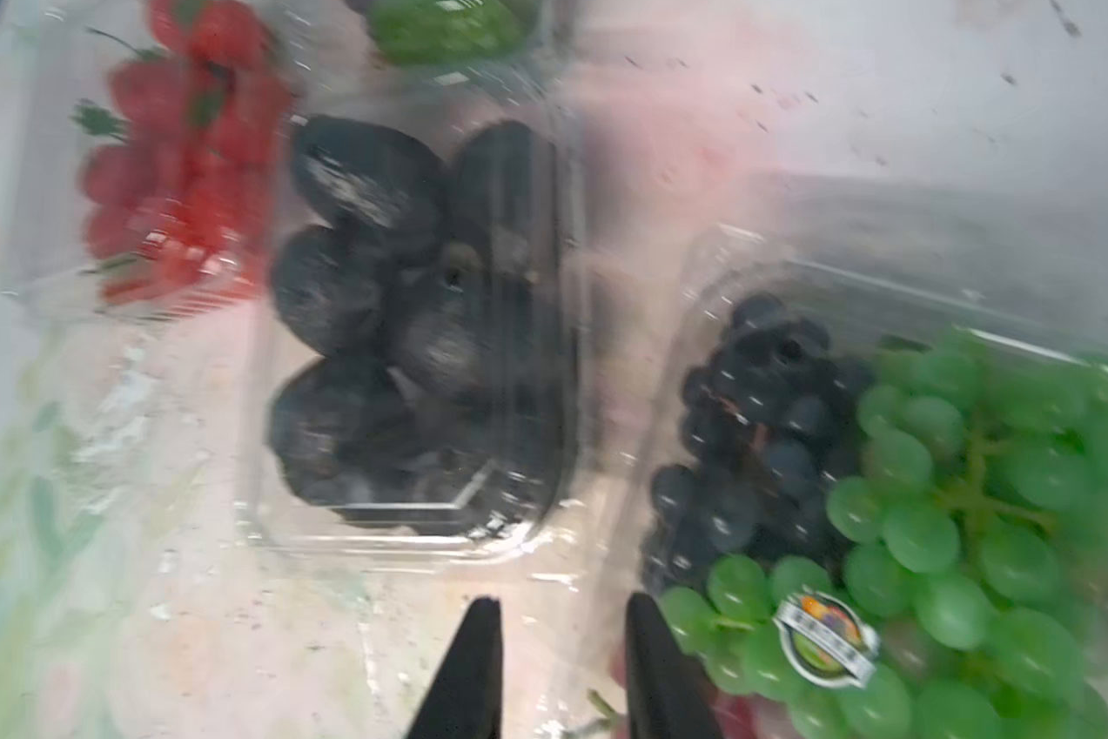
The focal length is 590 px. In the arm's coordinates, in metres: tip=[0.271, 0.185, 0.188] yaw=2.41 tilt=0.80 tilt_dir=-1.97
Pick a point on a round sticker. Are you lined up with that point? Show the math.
Round sticker: pixel (828, 640)
Going straight down, the gripper lands at: (661, 538)
Error right in the image ≈ 0.049 m
Error up in the image ≈ -0.020 m
Image right, in the arm's axes = (cos(yaw), sin(yaw)) = (cos(2.41), sin(2.41)) = (-0.744, 0.668)
Image up, in the arm's axes = (-sin(yaw), cos(yaw)) = (-0.668, -0.744)
Move = error right × image right + error up × image up = 0.049 × (-0.744, 0.668) + (-0.020) × (-0.668, -0.744) = (-0.023, 0.048) m
New position = tip + move = (0.271, 0.185) + (-0.023, 0.048) = (0.248, 0.233) m
Length of the move = √((-0.023)² + 0.048²) = 0.053 m
Lined up (within 0.02 m)? 0.053 ≥ 0.02, so no
